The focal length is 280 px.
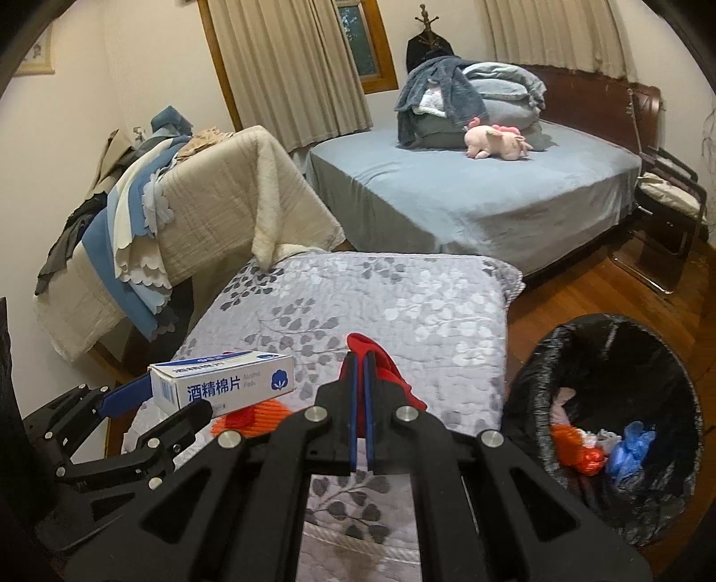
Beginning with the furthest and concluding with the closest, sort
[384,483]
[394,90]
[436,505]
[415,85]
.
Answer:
[394,90] > [415,85] > [384,483] > [436,505]

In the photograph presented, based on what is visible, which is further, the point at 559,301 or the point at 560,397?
the point at 559,301

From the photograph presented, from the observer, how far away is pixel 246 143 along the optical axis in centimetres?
51.3

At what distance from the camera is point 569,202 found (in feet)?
2.582

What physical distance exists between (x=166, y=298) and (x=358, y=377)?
0.667 meters

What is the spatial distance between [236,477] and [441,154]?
139.0 cm

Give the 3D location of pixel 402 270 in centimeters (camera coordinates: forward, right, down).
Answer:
(50.3, 7.8, -4.3)

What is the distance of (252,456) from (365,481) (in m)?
0.249

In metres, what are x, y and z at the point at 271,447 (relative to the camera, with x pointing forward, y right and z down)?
(0.064, -0.024, 0.042)

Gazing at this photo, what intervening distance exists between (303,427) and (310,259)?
1.788ft

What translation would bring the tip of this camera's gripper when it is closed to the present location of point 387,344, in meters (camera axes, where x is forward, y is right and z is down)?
(0.263, 0.038, 0.036)

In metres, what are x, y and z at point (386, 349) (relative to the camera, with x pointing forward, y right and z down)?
(0.386, 0.037, 0.079)

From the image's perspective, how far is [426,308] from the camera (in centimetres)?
42.4

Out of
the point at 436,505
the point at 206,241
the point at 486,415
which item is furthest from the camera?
the point at 206,241

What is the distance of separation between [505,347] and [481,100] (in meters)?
1.292

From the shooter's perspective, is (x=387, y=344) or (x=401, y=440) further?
(x=387, y=344)

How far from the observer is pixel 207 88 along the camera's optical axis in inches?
63.95

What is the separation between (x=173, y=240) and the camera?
1.852 ft

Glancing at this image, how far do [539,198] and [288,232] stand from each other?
80.7 centimetres

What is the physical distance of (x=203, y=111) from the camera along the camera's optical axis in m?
1.736

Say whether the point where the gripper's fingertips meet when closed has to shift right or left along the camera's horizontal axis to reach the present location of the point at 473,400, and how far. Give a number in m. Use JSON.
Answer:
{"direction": "right", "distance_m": 0.135}

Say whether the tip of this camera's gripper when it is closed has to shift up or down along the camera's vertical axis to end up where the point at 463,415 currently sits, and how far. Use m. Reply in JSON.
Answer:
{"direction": "down", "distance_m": 0.106}

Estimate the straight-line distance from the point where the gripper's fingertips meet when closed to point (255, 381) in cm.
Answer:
9.5

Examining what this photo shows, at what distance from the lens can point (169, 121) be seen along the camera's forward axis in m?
0.599

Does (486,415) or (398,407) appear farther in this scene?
(486,415)

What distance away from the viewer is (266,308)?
0.515 m

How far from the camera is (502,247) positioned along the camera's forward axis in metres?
0.771
